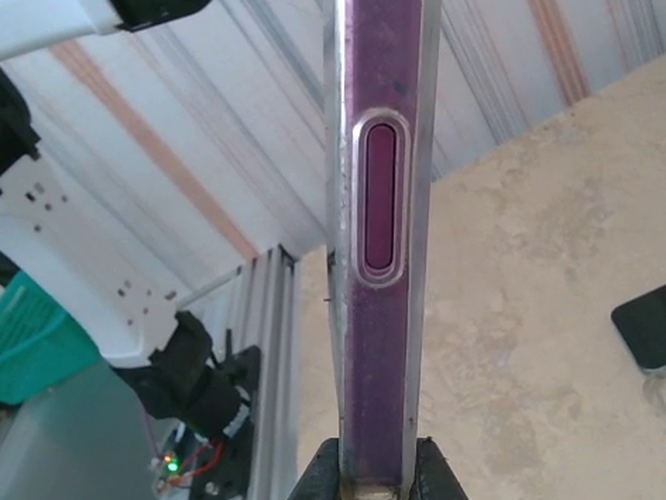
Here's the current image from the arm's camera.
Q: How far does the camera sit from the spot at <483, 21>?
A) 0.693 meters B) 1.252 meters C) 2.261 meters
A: A) 0.693 meters
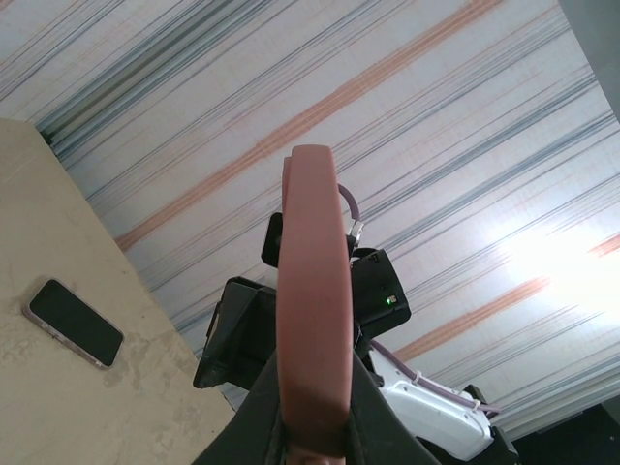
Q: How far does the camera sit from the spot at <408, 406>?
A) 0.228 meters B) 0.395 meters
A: B) 0.395 meters
